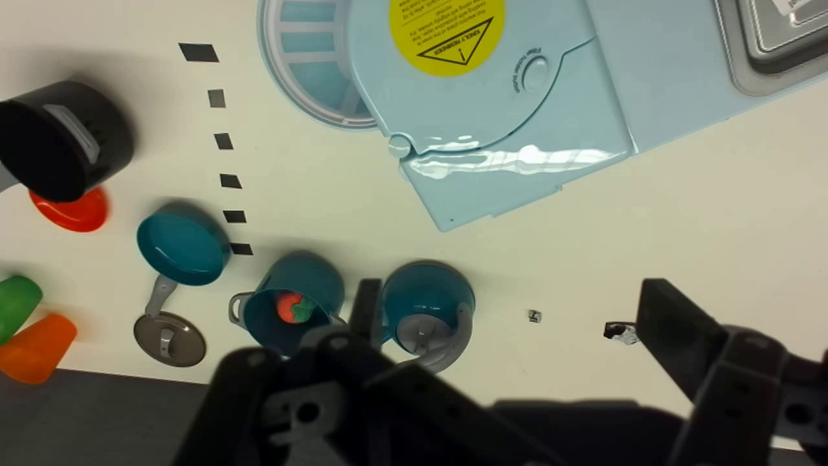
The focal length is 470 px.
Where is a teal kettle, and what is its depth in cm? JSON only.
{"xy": [423, 291], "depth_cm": 57.2}
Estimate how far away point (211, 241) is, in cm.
61.0
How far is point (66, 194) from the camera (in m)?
0.505
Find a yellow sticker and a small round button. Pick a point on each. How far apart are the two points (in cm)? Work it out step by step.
Yellow sticker: pixel (447, 33), depth: about 27.5 cm
Small round button: pixel (535, 74), depth: about 28.0 cm
Difference across the image: about 5.7 cm
Depth difference = 28.0 - 27.5 = 0.5 cm
Distance = sqrt(difference across the image^2 + depth difference^2) = sqrt(5.7^2 + 0.5^2) = 5.7 cm
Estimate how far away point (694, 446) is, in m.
0.075
